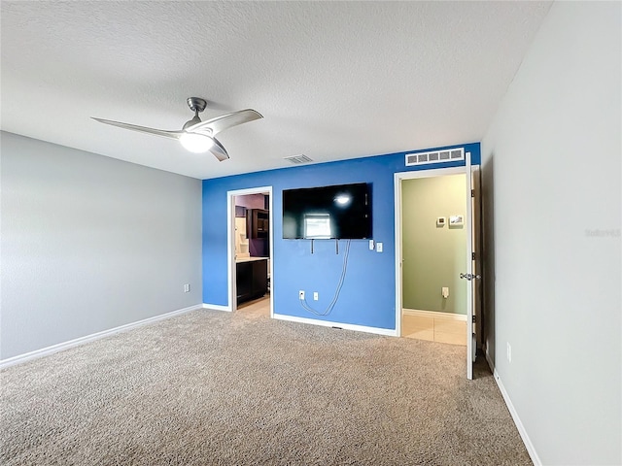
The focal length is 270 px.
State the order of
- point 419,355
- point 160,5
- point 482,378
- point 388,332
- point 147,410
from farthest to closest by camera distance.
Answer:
point 388,332, point 419,355, point 482,378, point 147,410, point 160,5

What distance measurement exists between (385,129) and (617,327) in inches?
89.9

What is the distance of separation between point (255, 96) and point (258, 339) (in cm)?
273

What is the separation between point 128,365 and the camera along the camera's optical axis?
2.69 m

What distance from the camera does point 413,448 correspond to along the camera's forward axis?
5.27ft

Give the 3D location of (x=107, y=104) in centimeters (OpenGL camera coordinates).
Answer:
(-162, 102, -212)

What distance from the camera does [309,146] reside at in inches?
125

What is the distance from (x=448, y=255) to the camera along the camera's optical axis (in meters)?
4.11

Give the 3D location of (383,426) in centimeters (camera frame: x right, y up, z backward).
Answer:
(48, -130, -179)

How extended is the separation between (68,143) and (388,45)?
3528 millimetres

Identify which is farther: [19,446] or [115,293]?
[115,293]

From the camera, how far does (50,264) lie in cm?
302

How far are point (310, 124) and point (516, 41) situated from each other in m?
1.58

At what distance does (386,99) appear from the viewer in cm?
208

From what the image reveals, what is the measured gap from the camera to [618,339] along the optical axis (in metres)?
0.83

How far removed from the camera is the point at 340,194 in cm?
366

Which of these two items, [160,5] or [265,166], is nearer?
[160,5]

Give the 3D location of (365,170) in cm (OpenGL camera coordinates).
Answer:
(75, 86, -365)

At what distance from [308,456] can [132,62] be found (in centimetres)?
257

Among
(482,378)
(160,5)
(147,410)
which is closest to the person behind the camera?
(160,5)

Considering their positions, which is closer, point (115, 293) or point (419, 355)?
point (419, 355)

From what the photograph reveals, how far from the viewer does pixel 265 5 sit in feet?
4.05

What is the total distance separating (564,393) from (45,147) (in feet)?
15.6
